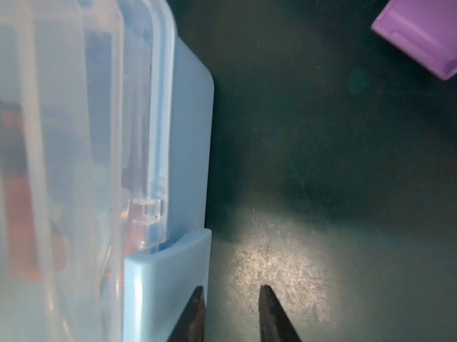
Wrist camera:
Query: What about the blue latch located at (x=162, y=289), within 4 centimetres of the jaw tips? Yes or no?
Result: yes
